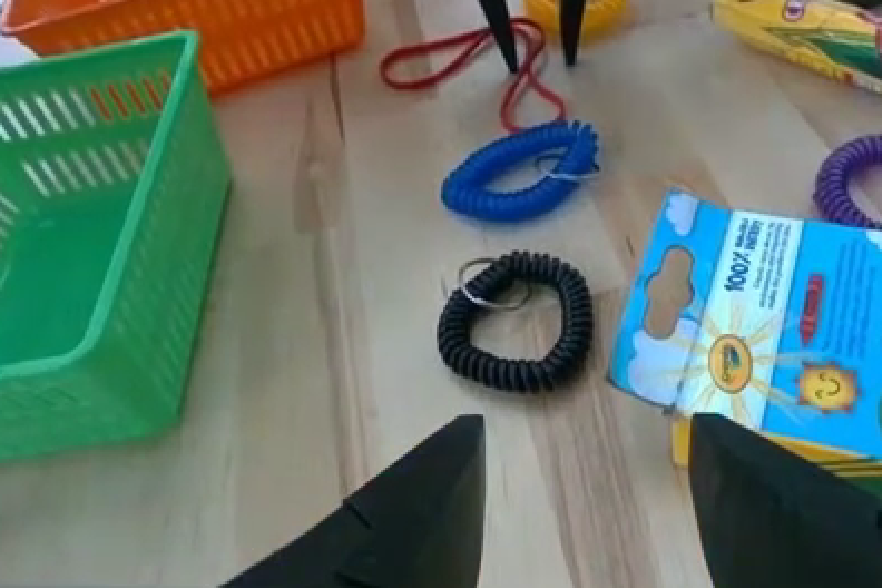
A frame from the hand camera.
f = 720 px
(1) How far ahead of your fingertips is the black coil at pixel column 517, row 319, counting only the way the gripper faces?
Solution: Looks like 12.0 cm.
(2) Please say if the black coil at pixel column 517, row 319 is on the left or right of the tool.
Solution: The answer is left.
